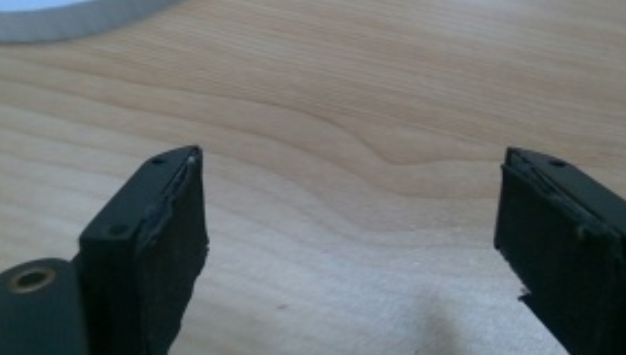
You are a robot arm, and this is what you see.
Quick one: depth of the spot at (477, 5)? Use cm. Roughly 19.3cm from the viewpoint.
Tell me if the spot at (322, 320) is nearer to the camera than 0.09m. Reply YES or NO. NO
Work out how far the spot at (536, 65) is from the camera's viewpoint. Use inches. Depth: 6.9in.
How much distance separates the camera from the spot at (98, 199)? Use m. Depth: 0.152m.
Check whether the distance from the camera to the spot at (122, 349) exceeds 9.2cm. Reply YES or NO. NO
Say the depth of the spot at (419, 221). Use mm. It's roughly 146mm from the lens.
